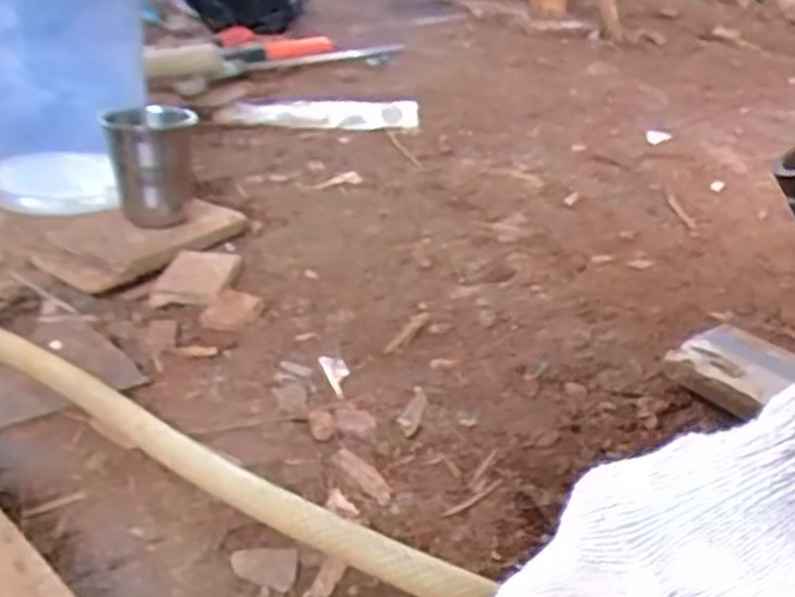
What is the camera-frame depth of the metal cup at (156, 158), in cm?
72.6
